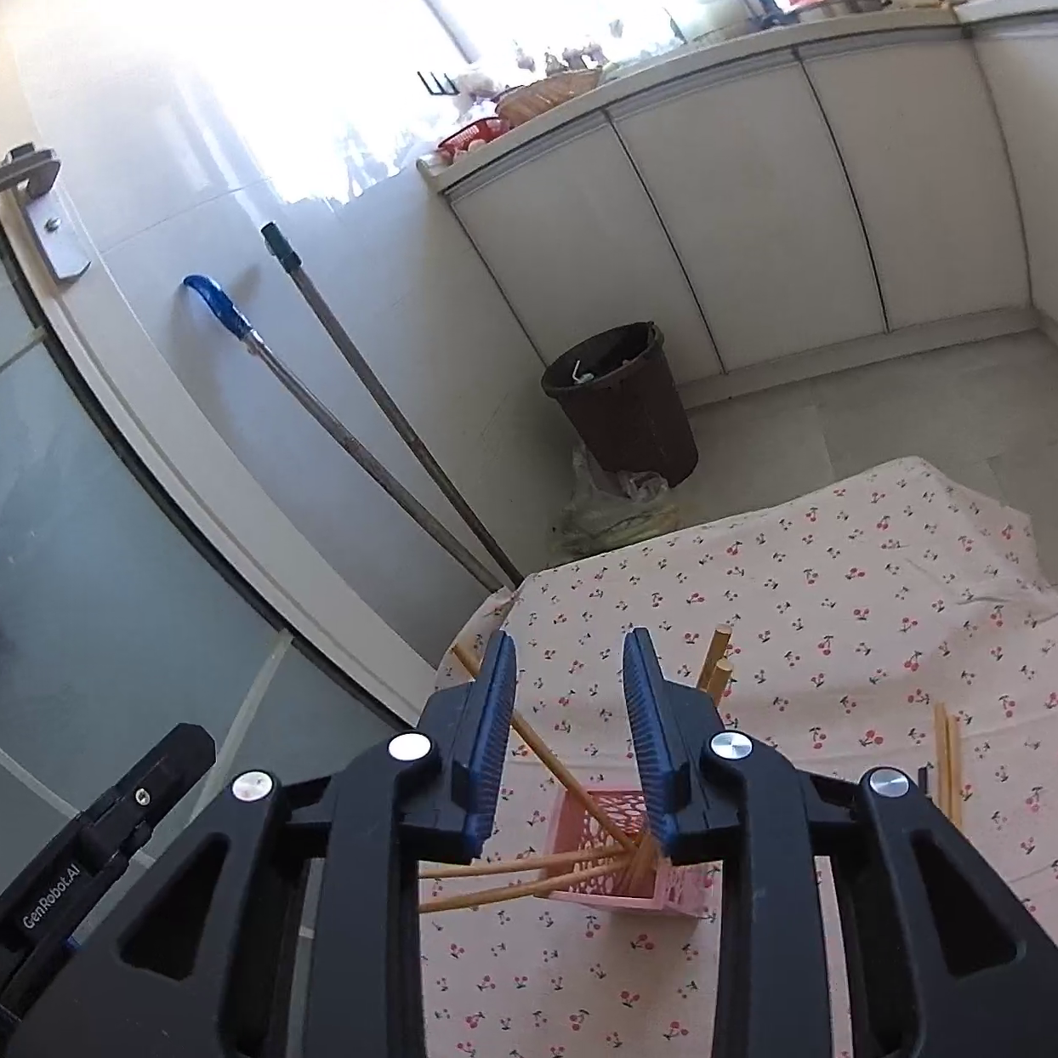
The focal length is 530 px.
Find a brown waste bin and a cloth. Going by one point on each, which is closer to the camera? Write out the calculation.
Brown waste bin: pixel (612, 385), depth ≈ 90.0 cm
Cloth: pixel (886, 593), depth ≈ 37.0 cm
Comparison: 37.0 < 90.0
Closer to the camera: cloth
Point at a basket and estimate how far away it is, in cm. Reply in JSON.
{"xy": [669, 888], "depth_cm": 22.4}
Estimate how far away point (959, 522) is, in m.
0.370
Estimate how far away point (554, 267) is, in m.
1.039
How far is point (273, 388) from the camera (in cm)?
56.0
